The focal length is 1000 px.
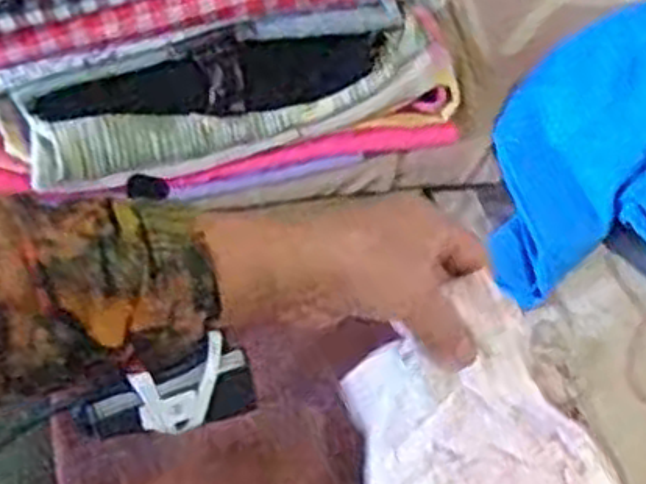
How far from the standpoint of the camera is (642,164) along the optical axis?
2.208 ft

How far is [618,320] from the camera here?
66.7cm

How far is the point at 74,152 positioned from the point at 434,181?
23.9 cm

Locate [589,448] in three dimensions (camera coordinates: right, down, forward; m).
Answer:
(0.146, 0.114, 0.541)

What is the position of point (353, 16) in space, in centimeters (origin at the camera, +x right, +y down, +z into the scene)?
(2.2, -15.5, 69.1)

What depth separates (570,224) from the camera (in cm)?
68.1

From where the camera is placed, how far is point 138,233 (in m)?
0.437

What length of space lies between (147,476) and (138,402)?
183mm

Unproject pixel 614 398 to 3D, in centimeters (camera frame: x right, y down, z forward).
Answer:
(18.7, 10.2, 63.0)

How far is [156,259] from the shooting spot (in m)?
0.434

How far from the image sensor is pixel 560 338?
652mm

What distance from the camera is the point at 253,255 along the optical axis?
0.464 m

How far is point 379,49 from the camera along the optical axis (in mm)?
689

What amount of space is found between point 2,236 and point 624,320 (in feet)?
1.370

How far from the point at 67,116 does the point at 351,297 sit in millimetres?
266

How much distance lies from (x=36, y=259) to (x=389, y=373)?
8.26 inches

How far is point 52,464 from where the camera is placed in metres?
0.641
